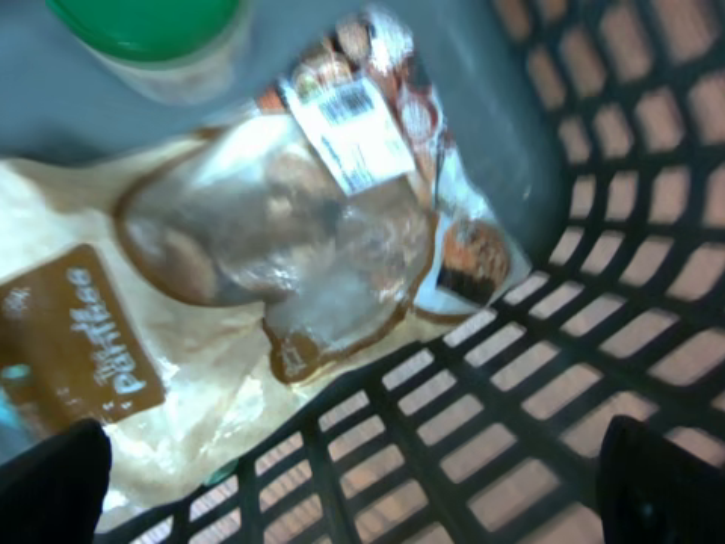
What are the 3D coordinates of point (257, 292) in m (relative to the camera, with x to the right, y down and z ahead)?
(-0.052, 0.010, 0.237)

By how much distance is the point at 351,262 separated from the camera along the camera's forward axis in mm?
246

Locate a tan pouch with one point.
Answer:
(49,348)

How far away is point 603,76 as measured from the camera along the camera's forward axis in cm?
20.3

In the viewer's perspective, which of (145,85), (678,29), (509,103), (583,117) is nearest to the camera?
(678,29)

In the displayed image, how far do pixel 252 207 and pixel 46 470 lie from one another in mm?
170

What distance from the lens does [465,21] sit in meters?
0.238

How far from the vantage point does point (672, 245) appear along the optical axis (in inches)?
8.34

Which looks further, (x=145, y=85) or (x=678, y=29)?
(x=145, y=85)

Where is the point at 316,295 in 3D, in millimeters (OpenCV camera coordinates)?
(-23, 12, 244)

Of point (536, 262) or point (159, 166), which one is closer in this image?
point (159, 166)

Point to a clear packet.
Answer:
(336, 197)

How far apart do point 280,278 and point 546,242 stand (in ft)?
0.464

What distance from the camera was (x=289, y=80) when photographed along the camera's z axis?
226mm

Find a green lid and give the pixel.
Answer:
[147, 23]

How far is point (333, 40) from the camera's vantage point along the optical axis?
228 millimetres

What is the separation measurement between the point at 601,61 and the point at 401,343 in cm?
15.2

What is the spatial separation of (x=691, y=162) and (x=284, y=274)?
17.5 cm

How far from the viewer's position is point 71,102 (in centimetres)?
20.6

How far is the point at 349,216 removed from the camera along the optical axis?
0.243 m
